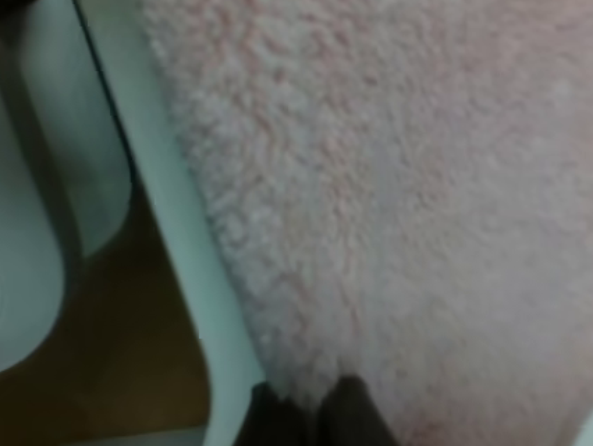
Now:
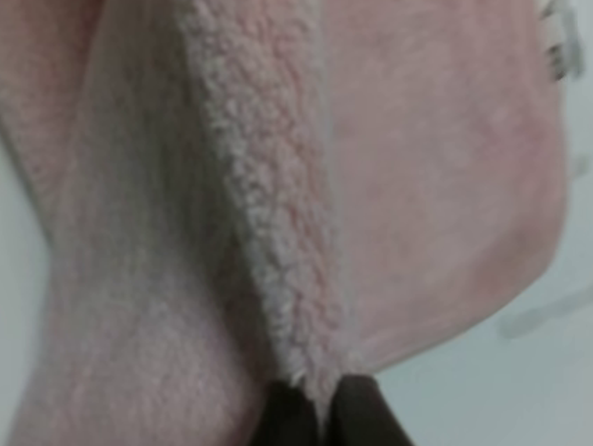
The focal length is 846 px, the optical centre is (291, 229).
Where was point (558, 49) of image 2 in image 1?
out of view
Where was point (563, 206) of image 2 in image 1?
out of view
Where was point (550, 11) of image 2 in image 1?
out of view
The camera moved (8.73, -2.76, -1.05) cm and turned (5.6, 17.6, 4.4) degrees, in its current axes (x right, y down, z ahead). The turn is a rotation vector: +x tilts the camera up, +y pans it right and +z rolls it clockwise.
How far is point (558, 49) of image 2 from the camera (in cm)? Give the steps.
In image 1: out of view, so can't triangulate
Estimated depth ~ 29.1 cm
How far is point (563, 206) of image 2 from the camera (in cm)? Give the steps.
In image 1: out of view, so can't triangulate
Estimated depth ~ 29.9 cm
